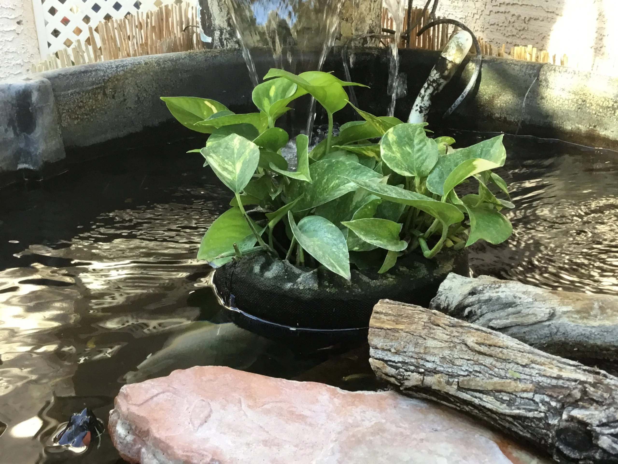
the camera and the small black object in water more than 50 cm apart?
yes

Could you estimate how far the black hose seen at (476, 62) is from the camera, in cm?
roughly 146.7 cm

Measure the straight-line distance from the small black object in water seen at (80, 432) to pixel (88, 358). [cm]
roughly 9.4 cm

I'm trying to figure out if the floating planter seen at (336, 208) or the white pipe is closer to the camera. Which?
the floating planter

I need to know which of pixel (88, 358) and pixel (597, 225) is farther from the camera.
pixel (597, 225)

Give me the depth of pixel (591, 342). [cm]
roughly 76.3 cm

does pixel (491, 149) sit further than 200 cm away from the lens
no

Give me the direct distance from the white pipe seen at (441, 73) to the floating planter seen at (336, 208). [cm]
roughly 71.4 cm

